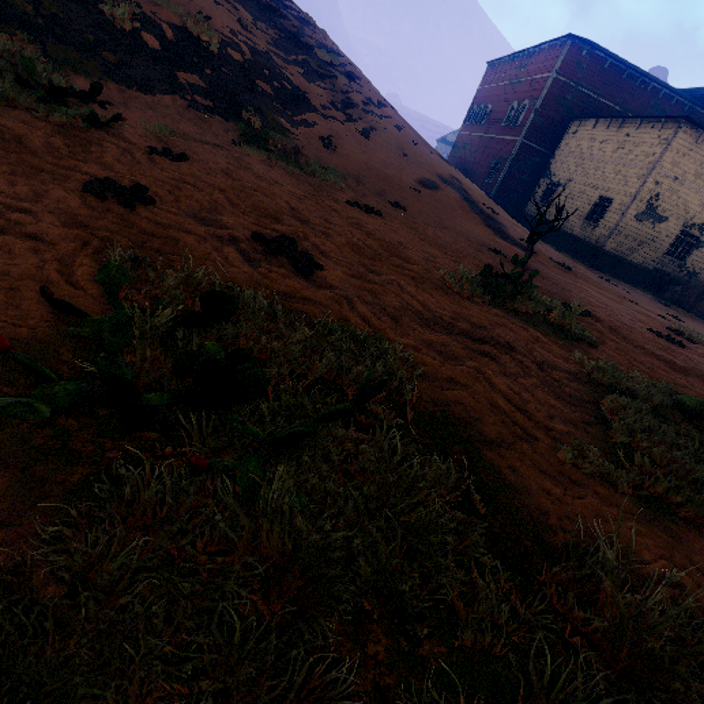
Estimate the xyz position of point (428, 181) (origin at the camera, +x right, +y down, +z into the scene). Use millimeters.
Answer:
(2830, -6264, 16268)

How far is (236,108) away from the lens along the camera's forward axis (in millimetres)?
12302

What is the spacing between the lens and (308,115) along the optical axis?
15.3m

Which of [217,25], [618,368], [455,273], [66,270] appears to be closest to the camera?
[66,270]

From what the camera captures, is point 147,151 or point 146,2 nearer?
point 147,151

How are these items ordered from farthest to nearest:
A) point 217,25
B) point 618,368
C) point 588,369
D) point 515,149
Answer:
point 515,149 > point 217,25 > point 618,368 > point 588,369

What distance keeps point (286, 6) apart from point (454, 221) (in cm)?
1392

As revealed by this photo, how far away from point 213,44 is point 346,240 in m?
10.4

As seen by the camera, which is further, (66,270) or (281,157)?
(281,157)

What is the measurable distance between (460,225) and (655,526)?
11.9m

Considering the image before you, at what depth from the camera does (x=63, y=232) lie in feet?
10.3

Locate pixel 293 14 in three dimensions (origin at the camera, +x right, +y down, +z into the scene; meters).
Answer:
(-2.54, -14.70, 19.58)

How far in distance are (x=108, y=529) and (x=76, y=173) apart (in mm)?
4221

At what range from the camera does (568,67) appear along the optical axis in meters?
28.3

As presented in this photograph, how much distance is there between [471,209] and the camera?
16.2 m

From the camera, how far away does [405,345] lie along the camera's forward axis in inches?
146

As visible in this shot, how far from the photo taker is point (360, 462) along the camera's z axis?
6.70ft

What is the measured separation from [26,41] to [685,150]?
971 inches

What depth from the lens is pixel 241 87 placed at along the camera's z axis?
1298cm

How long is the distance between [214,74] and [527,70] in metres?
29.2

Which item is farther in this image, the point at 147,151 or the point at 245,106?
the point at 245,106

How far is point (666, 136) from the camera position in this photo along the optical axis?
795 inches

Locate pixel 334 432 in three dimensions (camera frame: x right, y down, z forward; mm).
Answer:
(-89, 415, 2225)
